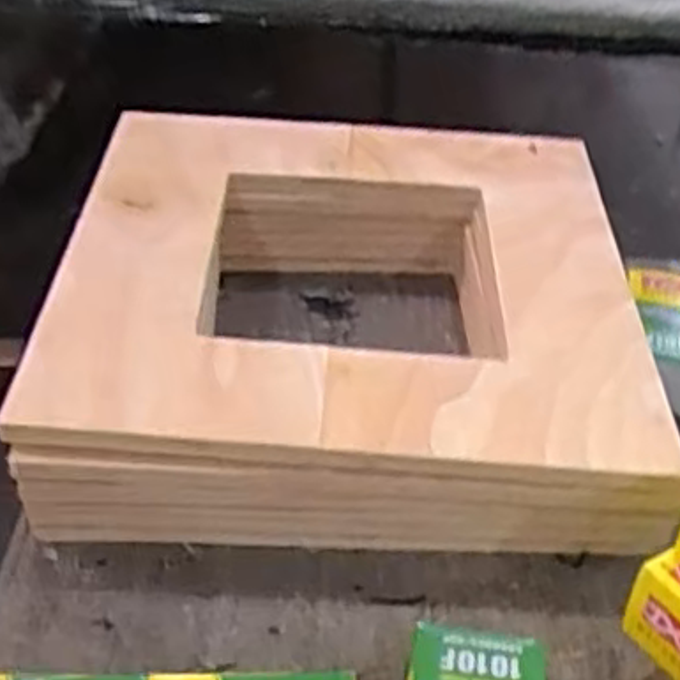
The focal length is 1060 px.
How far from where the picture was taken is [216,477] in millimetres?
622

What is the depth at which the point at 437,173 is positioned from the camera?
35.06 inches

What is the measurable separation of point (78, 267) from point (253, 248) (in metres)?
0.22

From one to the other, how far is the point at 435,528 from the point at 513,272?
0.751 feet

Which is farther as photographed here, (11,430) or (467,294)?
(467,294)

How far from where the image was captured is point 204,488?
0.63 m

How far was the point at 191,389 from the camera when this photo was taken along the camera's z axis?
2.140 feet

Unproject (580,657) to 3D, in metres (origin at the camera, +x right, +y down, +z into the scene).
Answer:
(0.143, 0.188, 0.606)

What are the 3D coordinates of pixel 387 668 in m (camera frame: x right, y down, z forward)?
(0.027, 0.190, 0.596)

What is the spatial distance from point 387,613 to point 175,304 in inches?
9.76

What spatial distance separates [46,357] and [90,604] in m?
0.16

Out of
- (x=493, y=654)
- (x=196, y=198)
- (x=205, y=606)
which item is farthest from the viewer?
(x=196, y=198)

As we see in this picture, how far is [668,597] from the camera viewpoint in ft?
1.72

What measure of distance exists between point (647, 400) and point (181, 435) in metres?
0.29

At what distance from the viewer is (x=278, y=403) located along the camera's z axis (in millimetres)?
636

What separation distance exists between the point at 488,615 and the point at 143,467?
22.5 cm

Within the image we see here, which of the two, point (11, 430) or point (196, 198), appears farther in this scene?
point (196, 198)

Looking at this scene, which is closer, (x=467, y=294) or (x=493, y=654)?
(x=493, y=654)

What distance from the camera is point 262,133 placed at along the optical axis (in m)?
0.93

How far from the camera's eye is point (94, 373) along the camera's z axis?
0.66 meters

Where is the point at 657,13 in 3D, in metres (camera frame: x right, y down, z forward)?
(0.371, -0.377, 1.268)

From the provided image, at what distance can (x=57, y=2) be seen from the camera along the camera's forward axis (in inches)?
50.84

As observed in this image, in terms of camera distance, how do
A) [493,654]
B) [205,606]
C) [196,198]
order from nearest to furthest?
[493,654] → [205,606] → [196,198]
